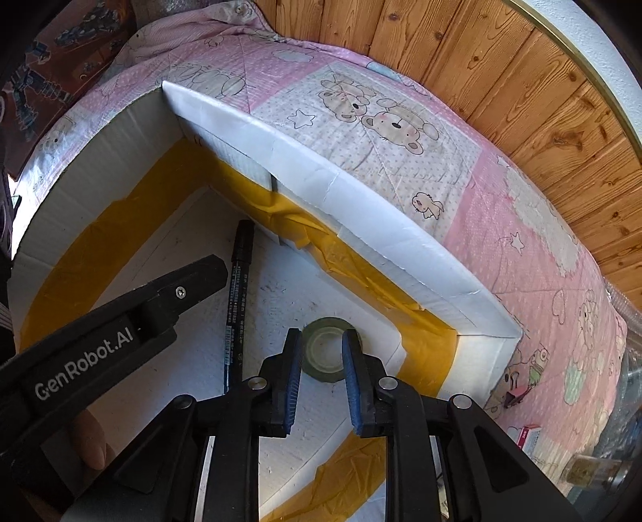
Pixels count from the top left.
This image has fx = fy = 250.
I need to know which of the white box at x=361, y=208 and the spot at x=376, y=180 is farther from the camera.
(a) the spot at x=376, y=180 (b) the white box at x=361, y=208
(a) the spot at x=376, y=180
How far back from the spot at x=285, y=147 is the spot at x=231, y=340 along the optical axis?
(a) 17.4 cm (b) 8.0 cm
(b) 8.0 cm
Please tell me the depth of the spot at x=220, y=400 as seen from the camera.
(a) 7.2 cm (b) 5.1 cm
(a) 7.2 cm
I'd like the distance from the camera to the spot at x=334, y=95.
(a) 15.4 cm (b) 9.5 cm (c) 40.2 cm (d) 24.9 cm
(d) 24.9 cm
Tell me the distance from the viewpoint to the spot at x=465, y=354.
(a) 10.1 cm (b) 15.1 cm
(a) 10.1 cm
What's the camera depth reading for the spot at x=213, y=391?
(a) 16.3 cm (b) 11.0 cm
(a) 16.3 cm
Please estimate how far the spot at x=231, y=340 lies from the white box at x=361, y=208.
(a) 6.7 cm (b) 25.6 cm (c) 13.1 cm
(c) 13.1 cm
